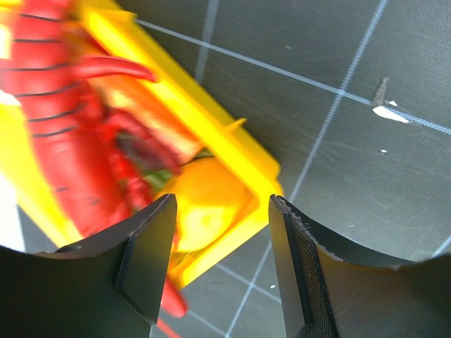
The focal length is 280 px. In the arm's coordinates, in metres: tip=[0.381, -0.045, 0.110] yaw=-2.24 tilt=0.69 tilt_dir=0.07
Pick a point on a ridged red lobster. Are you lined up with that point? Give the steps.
Ridged red lobster: pixel (49, 120)
Going straight down, the gripper lands at: (246, 180)
Error right in the image ≈ -0.099 m
Error up in the image ≈ 0.039 m
Image right, in the arm's axes = (cos(yaw), sin(yaw)) = (cos(-2.24), sin(-2.24)) = (-0.620, -0.784)
Image up, in the arm's axes = (-sin(yaw), cos(yaw)) = (0.784, -0.620)
Move = error right * image right + error up * image up = -0.099 * (-0.620, -0.784) + 0.039 * (0.784, -0.620) = (0.092, 0.053) m
New position = tip + move = (0.381, -0.045) + (0.092, 0.053) = (0.473, 0.008) m
Distance to move = sqrt(0.092^2 + 0.053^2) = 0.106 m
Lined up (within 0.02 m)? 0.106 >= 0.02, so no
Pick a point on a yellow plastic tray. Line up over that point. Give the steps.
Yellow plastic tray: pixel (232, 151)
Going straight down, the gripper lands at: (246, 180)
Error right in the image ≈ -0.012 m
Error up in the image ≈ 0.016 m
Image right, in the arm's axes = (cos(yaw), sin(yaw)) = (cos(-2.24), sin(-2.24)) = (-0.620, -0.784)
Image up, in the arm's axes = (-sin(yaw), cos(yaw)) = (0.784, -0.620)
Move = error right * image right + error up * image up = -0.012 * (-0.620, -0.784) + 0.016 * (0.784, -0.620) = (0.020, -0.001) m
New position = tip + move = (0.381, -0.045) + (0.020, -0.001) = (0.401, -0.046) m
Distance to move = sqrt(0.020^2 + (-0.001)^2) = 0.02002 m
Lined up to begin with (within 0.02 m)? 0.02002 >= 0.02, so no
